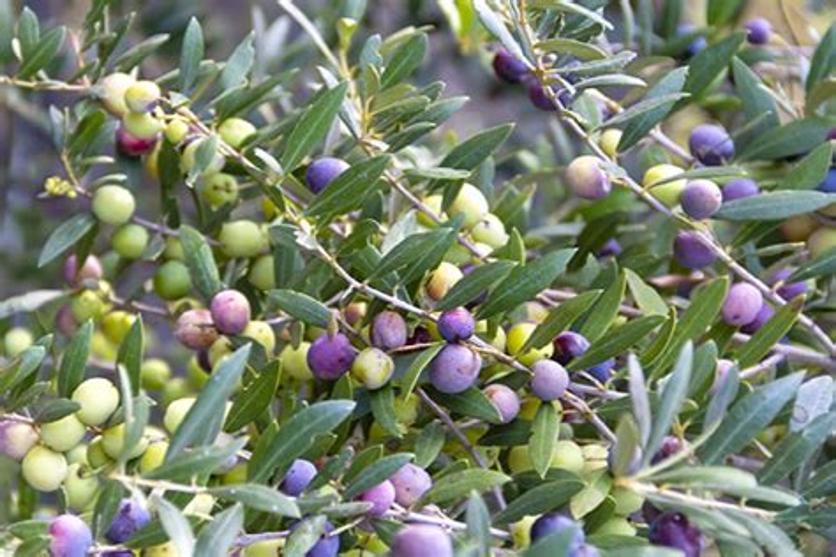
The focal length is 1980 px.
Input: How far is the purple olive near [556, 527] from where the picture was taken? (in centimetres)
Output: 60.1 cm
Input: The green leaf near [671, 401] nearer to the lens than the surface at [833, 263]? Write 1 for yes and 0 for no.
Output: 1
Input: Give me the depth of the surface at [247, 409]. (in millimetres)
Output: 652 mm
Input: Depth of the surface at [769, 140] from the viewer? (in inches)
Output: 30.6 in
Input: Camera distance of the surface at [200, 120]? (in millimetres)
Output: 741 mm
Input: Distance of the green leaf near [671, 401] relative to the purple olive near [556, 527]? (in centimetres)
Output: 6.1 cm
